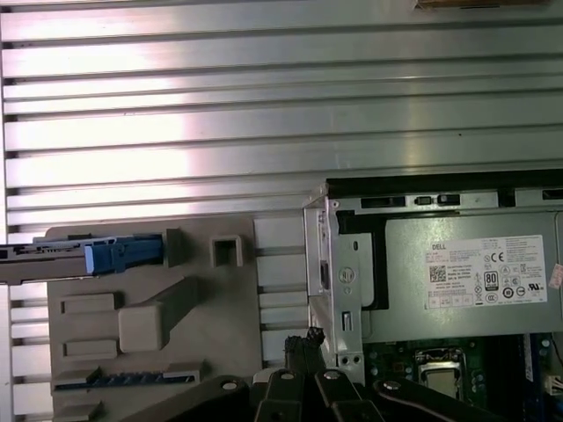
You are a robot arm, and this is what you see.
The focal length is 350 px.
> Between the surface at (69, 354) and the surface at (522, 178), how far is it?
16.4 inches
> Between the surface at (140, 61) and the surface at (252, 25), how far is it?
5.0 inches
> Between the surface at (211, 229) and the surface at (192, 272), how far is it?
1.9 inches
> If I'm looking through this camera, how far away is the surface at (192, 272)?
14.2 inches
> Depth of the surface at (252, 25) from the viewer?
14.8 inches
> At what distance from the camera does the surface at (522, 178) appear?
8.1 inches
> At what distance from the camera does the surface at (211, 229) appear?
14.4 inches
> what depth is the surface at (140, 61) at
14.6 inches
